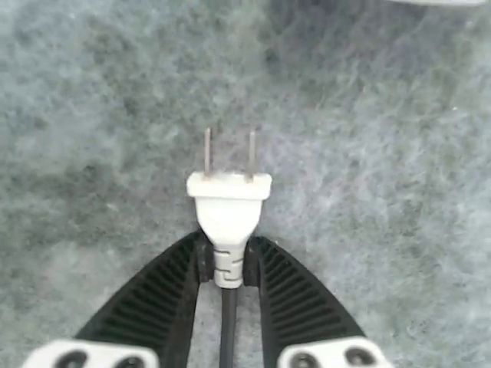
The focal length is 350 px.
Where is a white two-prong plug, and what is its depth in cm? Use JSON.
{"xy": [229, 198], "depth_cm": 10.5}
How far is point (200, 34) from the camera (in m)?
0.09
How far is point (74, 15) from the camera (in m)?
0.09
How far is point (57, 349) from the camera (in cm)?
6.8
